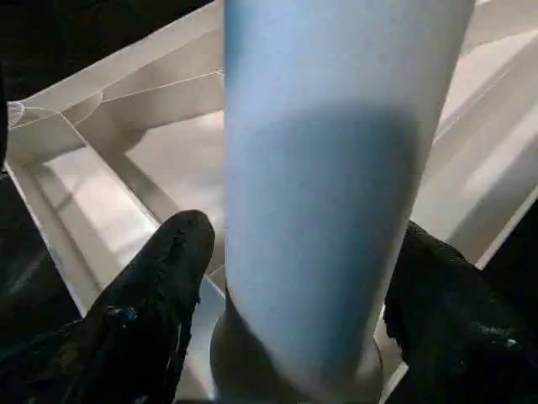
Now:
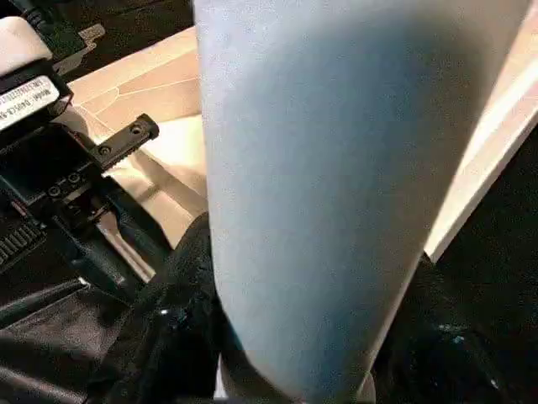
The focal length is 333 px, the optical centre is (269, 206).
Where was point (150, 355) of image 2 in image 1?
on the gripper
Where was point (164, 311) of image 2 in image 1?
on the gripper
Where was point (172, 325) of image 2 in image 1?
on the gripper
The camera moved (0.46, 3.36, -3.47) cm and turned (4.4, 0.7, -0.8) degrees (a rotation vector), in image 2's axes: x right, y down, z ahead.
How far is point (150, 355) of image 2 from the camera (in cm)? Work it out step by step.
Same point in image 1: it moves with the camera, so can't triangulate
Depth: about 5.5 cm
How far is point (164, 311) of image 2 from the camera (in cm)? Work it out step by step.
Same point in image 1: it moves with the camera, so can't triangulate
Depth: about 6.1 cm
